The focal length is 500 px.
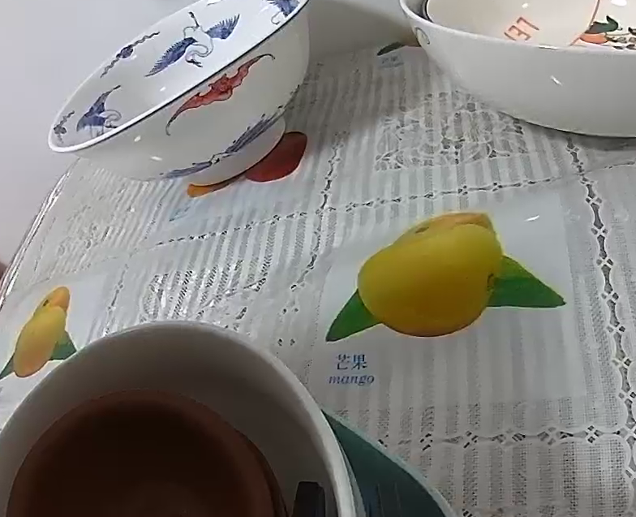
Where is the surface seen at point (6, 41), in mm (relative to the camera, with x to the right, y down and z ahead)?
(-290, -223, 377)

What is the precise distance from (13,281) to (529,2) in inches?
16.77

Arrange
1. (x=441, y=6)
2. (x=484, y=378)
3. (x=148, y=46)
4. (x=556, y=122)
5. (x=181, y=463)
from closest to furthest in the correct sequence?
(x=181, y=463)
(x=484, y=378)
(x=556, y=122)
(x=441, y=6)
(x=148, y=46)

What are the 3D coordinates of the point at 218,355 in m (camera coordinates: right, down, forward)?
(-0.025, 0.024, 0.121)

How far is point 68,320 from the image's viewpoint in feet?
0.922

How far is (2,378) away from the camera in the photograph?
281 millimetres

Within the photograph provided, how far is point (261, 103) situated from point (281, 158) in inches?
2.01

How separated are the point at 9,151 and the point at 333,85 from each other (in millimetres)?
374

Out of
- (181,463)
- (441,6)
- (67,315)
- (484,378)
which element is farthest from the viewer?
(67,315)

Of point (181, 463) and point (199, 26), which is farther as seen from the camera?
point (199, 26)

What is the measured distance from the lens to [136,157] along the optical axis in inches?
9.76

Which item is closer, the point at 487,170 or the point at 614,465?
the point at 614,465

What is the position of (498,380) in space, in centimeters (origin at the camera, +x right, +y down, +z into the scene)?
(6.1, 3.9, 15.7)

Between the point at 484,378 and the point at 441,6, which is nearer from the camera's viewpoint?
the point at 484,378

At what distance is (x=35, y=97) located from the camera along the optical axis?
16.73 inches

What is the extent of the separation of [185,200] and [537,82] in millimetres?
217

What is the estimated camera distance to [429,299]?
18.3cm

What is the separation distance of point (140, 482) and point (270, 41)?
7.82 inches

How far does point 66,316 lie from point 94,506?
201 mm

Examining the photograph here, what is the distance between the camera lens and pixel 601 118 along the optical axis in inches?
7.17

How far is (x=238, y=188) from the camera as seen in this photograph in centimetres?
29.1

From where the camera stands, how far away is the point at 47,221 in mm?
393

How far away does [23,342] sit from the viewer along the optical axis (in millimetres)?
292
